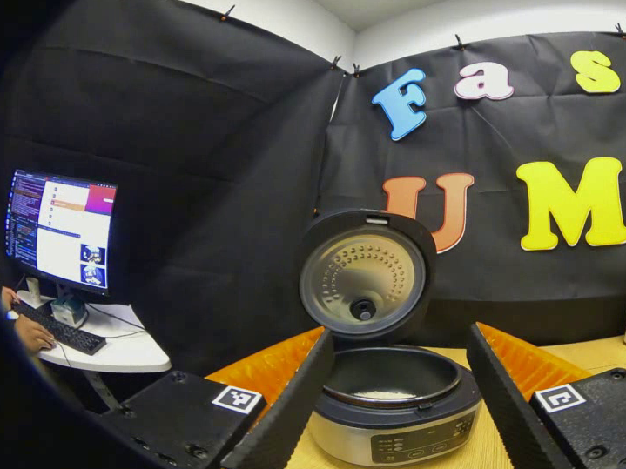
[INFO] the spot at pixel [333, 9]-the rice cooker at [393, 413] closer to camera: rice cooker at [393, 413]
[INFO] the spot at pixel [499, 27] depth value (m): 0.901
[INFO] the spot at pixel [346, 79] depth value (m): 1.178
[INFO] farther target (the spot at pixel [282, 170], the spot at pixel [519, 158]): spot at pixel [282, 170]
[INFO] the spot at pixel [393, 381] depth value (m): 0.344
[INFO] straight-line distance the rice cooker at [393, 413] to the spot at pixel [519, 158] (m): 0.790
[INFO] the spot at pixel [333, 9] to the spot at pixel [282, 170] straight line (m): 1.918
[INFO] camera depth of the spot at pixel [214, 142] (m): 0.867
